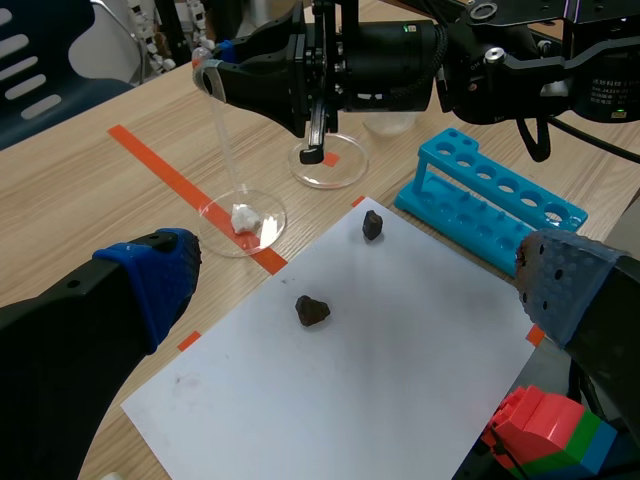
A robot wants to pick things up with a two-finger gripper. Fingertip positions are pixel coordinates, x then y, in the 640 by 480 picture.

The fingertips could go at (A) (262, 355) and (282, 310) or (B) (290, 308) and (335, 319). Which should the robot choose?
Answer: B

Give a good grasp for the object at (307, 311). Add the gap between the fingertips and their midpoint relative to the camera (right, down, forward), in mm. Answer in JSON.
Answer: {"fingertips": [[303, 338], [319, 294]], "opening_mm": 43, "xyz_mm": [-10, 58, 334]}

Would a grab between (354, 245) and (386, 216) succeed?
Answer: Yes

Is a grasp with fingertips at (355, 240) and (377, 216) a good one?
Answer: Yes

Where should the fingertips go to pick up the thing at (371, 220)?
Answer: [[352, 227], [391, 232]]

